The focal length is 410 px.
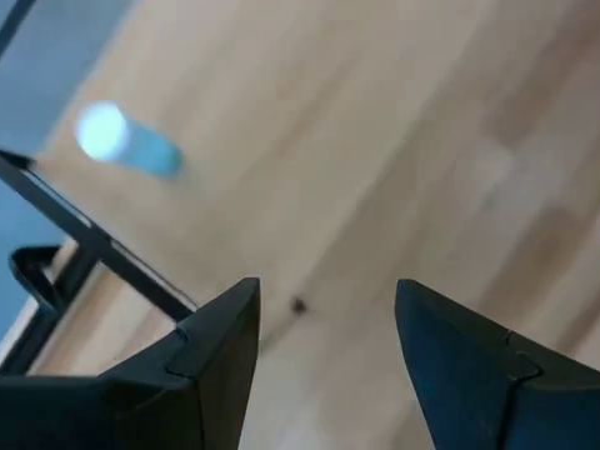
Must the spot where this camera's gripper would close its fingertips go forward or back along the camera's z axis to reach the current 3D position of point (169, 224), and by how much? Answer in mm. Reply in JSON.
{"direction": "forward", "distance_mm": 153}

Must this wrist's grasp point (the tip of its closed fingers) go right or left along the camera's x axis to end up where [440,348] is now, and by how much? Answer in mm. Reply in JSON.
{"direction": "right", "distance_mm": 19}

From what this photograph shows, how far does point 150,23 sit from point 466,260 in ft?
1.004

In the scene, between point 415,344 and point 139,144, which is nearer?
point 415,344

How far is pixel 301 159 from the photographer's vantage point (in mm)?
384

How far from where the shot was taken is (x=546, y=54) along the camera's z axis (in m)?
0.351

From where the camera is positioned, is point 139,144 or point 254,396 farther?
point 254,396

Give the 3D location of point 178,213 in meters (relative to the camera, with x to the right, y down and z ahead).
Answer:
(-0.080, -0.008, 0.265)

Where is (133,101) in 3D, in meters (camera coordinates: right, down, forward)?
(-0.108, -0.080, 0.261)

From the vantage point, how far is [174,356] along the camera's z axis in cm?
6.4

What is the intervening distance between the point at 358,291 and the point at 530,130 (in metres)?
0.206

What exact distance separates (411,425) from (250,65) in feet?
1.059

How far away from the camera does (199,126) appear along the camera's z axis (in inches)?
10.57

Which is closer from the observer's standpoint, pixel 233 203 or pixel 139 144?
pixel 139 144

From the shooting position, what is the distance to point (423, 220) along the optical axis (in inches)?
14.23

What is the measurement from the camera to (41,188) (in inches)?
9.09

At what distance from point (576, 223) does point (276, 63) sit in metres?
0.278

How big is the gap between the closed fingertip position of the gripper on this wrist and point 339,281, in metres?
0.265

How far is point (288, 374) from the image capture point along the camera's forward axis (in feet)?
1.228

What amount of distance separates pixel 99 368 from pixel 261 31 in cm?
35.7

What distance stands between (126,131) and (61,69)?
1485mm

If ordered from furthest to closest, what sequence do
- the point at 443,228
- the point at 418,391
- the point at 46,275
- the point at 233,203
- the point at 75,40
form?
the point at 75,40, the point at 46,275, the point at 443,228, the point at 233,203, the point at 418,391

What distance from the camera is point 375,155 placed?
1.224 ft

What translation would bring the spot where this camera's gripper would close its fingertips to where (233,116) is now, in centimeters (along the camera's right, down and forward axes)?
(-5.6, -9.5, 17.3)

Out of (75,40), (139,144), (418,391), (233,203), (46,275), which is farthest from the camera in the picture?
(75,40)

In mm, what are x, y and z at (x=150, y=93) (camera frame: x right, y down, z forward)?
(-96, -85, 261)

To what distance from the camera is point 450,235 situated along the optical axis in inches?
14.02
